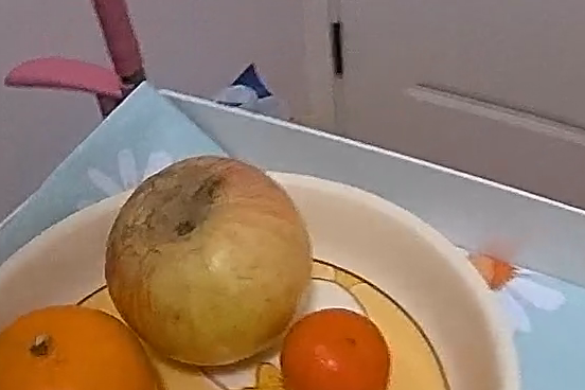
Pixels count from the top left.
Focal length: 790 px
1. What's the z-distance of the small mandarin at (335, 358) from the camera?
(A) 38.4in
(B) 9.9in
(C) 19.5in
B
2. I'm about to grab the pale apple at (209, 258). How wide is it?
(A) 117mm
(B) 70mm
B
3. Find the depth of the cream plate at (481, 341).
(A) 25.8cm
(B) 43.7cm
A
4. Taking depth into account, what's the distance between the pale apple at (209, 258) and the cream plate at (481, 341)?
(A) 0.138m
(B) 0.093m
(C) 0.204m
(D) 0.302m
B
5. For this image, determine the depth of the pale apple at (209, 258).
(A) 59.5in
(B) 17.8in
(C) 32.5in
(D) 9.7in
D
